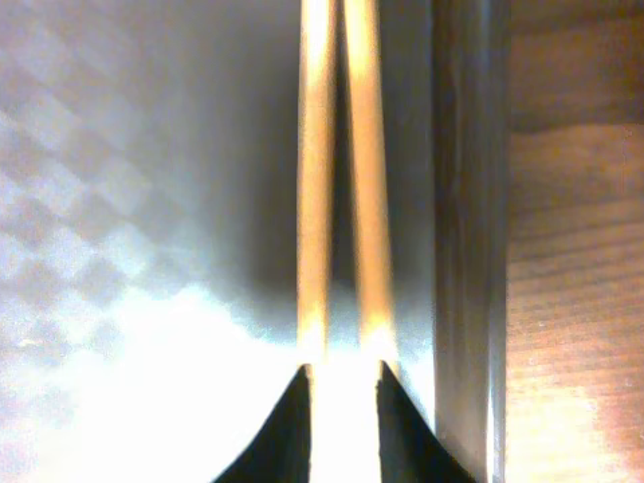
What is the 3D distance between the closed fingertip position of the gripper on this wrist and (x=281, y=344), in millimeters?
34

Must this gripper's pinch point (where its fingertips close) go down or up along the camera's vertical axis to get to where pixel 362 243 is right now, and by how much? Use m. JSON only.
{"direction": "up", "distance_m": 0.034}

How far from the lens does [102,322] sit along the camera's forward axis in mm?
126

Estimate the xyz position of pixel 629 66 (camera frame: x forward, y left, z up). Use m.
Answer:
(0.114, -0.084, 0.048)

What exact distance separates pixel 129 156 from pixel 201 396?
2.80 inches

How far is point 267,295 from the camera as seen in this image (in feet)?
0.408

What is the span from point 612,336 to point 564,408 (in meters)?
0.026

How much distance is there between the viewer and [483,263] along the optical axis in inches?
4.69

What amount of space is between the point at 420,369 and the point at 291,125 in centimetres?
7.8

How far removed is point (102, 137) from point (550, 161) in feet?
0.406

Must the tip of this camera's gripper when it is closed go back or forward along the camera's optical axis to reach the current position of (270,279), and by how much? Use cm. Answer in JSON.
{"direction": "forward", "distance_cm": 2.9}

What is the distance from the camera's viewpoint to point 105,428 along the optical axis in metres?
0.130

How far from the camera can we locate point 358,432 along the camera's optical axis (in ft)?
0.417

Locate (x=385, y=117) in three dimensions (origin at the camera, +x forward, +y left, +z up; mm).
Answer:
(116, -17, 33)

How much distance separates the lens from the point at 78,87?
0.388ft

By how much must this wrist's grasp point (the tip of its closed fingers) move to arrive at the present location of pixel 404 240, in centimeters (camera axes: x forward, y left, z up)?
(2.5, -2.0, 3.5)

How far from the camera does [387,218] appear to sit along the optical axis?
119mm

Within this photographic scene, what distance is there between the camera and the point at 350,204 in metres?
0.119

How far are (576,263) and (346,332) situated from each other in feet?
0.225

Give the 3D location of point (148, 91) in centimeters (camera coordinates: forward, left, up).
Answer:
(11.8, 4.7, 4.0)

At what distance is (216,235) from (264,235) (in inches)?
0.53

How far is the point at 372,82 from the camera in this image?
0.113 meters
